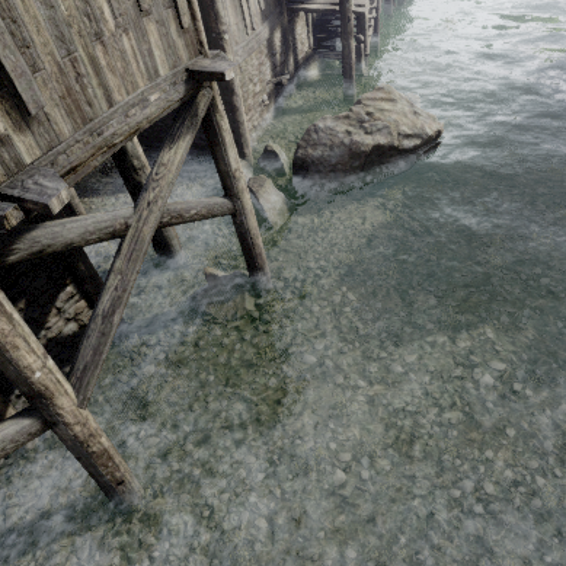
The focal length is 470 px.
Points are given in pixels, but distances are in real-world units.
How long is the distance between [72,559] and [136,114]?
5940mm

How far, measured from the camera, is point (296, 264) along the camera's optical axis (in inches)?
411

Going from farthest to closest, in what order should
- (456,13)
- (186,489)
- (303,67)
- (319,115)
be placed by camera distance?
(456,13), (303,67), (319,115), (186,489)

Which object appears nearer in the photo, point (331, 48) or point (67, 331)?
point (67, 331)

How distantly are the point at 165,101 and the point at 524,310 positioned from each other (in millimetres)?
7238

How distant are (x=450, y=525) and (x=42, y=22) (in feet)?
24.6

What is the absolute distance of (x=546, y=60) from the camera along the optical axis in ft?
57.2

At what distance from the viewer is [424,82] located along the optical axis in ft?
56.4

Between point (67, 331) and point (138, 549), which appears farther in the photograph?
point (67, 331)

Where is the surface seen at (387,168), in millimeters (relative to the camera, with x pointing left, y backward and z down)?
(-2751, -12263, -2969)

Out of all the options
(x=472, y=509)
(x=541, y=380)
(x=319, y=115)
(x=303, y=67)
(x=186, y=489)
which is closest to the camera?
(x=472, y=509)

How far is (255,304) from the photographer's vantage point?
9594mm

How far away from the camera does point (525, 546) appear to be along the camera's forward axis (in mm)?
5825

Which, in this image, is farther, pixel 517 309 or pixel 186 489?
pixel 517 309

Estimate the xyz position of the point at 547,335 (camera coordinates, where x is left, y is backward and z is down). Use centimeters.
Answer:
(-481, -831, 97)

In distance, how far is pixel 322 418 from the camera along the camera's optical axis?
755 centimetres

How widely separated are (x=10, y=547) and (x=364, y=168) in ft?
34.2

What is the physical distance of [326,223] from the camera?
11462 mm

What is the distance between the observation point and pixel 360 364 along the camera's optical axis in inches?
326

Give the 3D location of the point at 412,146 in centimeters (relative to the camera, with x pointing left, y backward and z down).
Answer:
(-328, -1186, -342)

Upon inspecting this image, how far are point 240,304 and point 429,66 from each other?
46.0 feet

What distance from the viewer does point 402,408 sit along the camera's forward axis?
297 inches

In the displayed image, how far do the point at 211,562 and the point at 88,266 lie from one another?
5102mm
